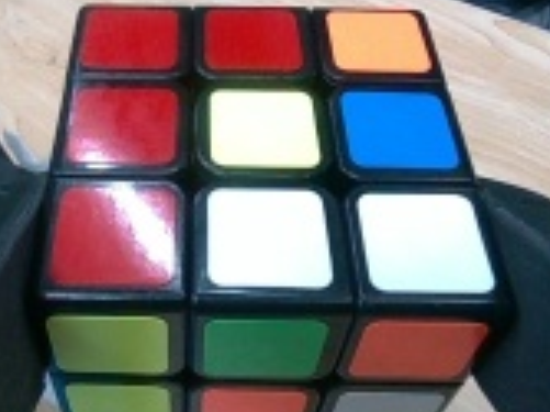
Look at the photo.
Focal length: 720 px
Seen from the camera, the point at column 456, row 37 lies at a depth of 0.414 meters.
Looking at the point at column 176, row 130 and the point at column 18, row 51, the one further back is the point at column 18, row 51.
The z-distance from the camera to the point at column 498, row 275 is 0.079 meters.
The camera is separated from the point at column 377, row 291 by 0.074 meters.
The distance from the camera to the point at column 370, row 318 is 0.075 meters.
